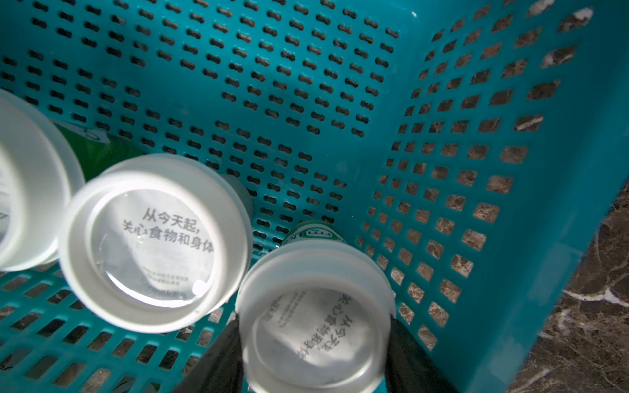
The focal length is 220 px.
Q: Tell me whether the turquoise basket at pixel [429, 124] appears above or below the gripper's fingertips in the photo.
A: above
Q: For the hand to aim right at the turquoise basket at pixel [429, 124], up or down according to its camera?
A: up
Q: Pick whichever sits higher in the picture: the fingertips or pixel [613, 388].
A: the fingertips
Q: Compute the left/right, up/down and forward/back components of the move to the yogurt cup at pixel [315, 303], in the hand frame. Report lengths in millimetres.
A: right 1 mm / up 12 mm / forward 1 mm
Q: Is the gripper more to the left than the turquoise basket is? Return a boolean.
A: true
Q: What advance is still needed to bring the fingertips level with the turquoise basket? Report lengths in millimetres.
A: 63 mm
